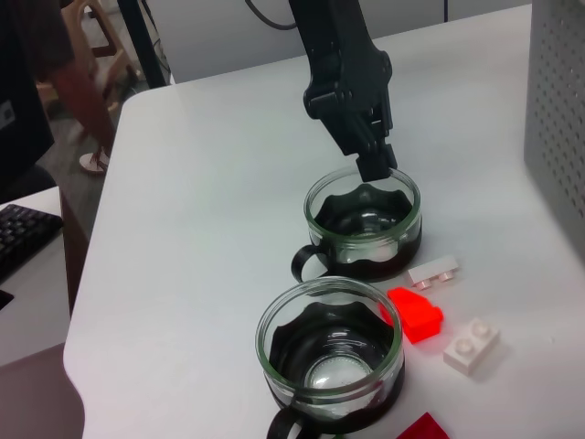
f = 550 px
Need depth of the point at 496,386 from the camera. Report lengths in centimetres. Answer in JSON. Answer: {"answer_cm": 29.6}
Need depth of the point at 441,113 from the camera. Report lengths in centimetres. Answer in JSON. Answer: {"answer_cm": 51.1}
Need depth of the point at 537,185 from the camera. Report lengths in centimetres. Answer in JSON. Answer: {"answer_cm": 39.4}
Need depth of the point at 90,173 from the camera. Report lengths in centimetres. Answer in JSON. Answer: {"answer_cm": 199.2}
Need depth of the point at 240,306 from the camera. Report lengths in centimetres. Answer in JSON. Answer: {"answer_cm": 37.3}
